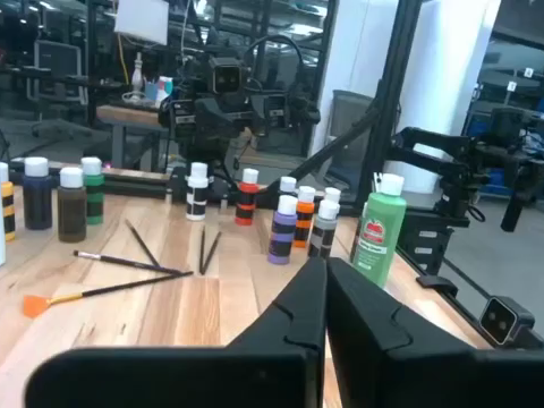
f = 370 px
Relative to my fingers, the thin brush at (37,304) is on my left.
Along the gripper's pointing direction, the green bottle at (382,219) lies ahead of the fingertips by thirty-four centimetres.
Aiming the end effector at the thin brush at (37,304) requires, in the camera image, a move down.
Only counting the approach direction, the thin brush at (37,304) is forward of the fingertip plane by twenty-two centimetres.
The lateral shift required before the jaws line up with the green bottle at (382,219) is ten centimetres right.
